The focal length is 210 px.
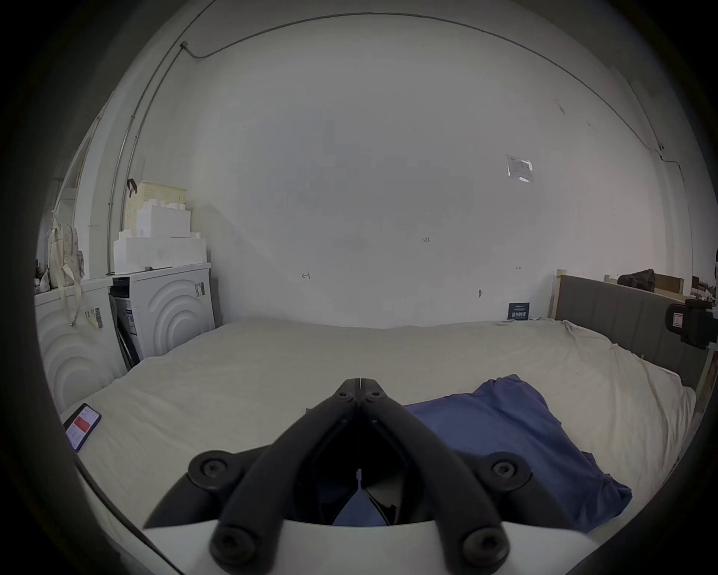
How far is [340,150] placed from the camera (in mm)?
1019

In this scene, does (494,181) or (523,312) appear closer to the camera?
(494,181)

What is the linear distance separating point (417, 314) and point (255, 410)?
91.8 centimetres

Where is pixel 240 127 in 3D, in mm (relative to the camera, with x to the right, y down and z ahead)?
(-807, -1090, 1016)

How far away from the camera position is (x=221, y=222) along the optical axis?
1.132 metres

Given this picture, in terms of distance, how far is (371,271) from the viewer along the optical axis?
43.74 inches

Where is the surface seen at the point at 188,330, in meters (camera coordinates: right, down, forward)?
(-0.895, 0.221, 0.863)

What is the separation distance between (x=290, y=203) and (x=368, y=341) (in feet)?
2.772

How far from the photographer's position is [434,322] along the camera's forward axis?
112.5 centimetres

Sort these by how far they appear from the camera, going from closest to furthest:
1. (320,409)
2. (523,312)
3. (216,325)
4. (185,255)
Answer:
(320,409)
(185,255)
(523,312)
(216,325)

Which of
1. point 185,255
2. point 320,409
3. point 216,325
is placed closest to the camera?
point 320,409

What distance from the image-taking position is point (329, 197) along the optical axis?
1.067 meters

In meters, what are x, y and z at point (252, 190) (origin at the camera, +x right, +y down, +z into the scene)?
(-0.647, -0.589, 1.087)

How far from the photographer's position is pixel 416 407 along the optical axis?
0.443 m

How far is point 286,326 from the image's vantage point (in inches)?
41.36

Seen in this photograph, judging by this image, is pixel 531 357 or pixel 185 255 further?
pixel 185 255

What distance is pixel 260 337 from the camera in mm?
865

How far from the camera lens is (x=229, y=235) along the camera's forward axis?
3.744 feet

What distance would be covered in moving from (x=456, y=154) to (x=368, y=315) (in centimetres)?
105.2

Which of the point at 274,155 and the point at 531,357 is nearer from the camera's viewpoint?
the point at 531,357

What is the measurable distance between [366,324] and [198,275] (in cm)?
98.8

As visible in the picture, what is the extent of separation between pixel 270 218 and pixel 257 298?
485mm

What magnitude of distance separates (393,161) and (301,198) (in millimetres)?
544
